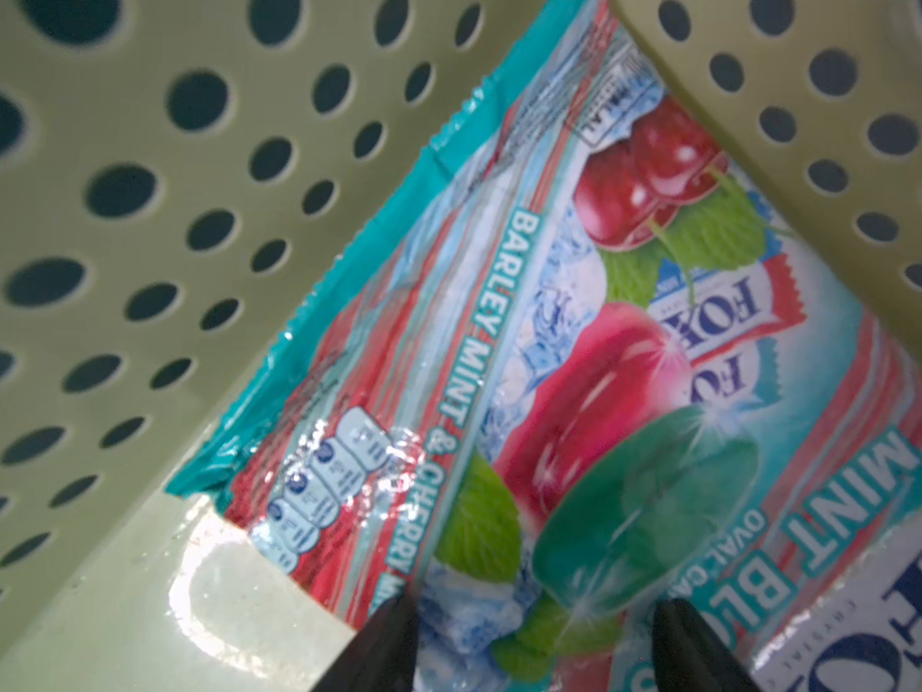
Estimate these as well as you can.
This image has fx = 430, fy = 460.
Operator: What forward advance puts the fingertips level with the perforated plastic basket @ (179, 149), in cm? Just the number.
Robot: 0.5
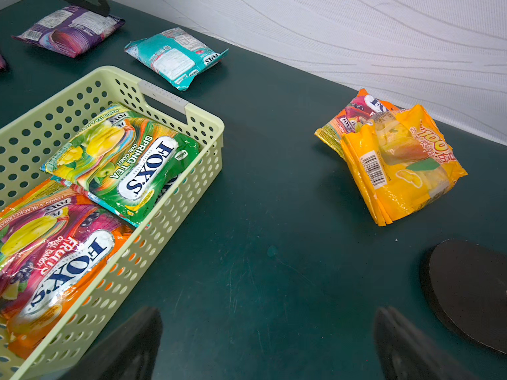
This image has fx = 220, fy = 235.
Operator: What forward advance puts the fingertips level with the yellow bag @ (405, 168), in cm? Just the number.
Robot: 23.8
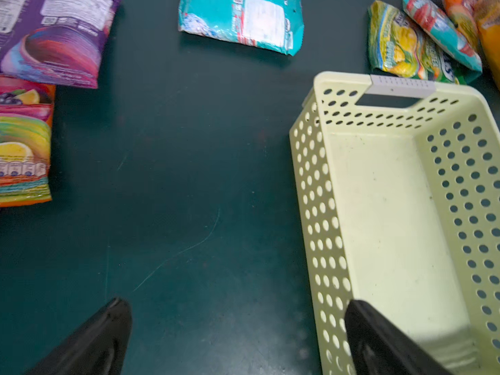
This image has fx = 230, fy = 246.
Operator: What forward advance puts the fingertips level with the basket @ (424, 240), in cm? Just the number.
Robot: 15.4
